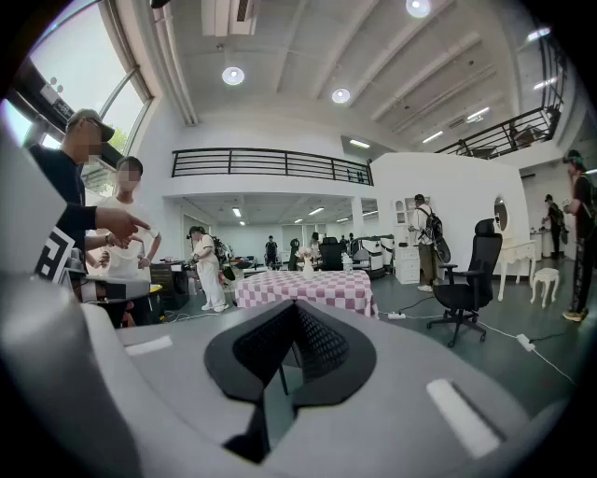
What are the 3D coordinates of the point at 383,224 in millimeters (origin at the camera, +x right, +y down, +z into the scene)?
(2565, -279, 3803)

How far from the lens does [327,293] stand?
930 millimetres

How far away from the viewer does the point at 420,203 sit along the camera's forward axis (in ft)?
6.71

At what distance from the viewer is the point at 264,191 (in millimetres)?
3313

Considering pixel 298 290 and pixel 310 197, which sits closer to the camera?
pixel 298 290

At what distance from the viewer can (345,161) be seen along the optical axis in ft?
14.14

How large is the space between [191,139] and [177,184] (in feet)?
4.94

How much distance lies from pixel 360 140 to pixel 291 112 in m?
2.76

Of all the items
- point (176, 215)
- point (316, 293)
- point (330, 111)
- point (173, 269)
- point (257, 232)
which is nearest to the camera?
point (316, 293)

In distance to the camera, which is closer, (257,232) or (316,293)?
(316,293)

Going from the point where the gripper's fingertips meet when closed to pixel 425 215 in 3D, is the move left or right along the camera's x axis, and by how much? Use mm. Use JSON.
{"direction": "right", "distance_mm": 2221}

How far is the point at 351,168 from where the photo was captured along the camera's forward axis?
4.35m

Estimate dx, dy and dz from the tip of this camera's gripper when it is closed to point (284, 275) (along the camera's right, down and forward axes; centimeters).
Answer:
(-12.6, 38.6, 132.5)

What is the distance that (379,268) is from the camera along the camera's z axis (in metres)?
3.26

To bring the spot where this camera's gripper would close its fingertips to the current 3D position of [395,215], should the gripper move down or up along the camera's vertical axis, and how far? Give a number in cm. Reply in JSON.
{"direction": "up", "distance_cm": 49.6}

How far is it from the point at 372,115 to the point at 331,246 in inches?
227.82

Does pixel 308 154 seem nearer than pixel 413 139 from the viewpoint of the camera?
Yes

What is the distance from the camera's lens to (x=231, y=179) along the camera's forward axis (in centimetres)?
307.9

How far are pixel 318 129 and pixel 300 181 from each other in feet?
7.46

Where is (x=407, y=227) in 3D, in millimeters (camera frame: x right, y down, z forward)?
(2576, -154, 2822)

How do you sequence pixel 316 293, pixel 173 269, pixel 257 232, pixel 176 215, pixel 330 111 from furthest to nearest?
pixel 257 232, pixel 330 111, pixel 176 215, pixel 173 269, pixel 316 293

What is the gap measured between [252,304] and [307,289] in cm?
56.9

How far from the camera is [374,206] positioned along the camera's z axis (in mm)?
4962

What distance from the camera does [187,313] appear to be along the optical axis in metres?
1.80

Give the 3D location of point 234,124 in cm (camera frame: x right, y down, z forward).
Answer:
(-185.0, -320.8, 331.3)

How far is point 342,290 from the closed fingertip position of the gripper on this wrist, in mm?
917

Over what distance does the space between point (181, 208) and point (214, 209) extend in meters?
1.41
